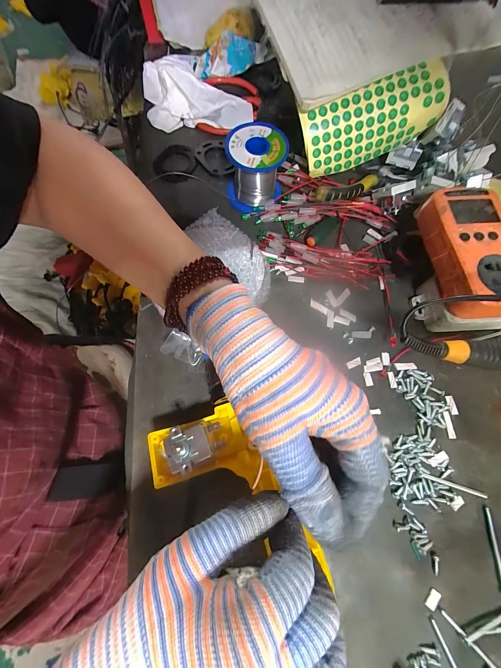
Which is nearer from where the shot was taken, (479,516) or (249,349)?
(249,349)

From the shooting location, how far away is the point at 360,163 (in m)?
0.339

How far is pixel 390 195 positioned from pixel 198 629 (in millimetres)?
389

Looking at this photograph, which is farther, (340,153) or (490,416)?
(340,153)

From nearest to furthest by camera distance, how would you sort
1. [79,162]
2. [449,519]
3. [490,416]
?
[79,162], [449,519], [490,416]

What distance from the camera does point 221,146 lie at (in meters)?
0.361

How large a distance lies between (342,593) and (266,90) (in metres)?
0.621

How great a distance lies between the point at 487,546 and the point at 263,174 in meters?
0.406

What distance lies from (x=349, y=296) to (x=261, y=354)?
0.197 m

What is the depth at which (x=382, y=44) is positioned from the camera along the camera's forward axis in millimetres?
291

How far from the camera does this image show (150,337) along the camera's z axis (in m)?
0.281

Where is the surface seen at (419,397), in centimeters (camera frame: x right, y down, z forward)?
(16.6, 6.2, 26.7)

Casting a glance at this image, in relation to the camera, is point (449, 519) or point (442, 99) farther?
point (442, 99)

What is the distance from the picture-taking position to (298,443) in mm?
131

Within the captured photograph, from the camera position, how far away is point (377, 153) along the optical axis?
333 millimetres

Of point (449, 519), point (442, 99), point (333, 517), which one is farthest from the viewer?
point (442, 99)

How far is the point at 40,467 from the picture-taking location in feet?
0.687

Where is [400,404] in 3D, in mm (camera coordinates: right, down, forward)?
(147, 69, 267)

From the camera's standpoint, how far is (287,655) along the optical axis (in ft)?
0.401

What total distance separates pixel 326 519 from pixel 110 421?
0.272m

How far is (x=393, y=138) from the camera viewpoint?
320 mm

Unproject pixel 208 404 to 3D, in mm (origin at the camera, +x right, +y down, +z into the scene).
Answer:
(-40, 67, 259)

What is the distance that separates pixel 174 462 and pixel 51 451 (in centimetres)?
10.4
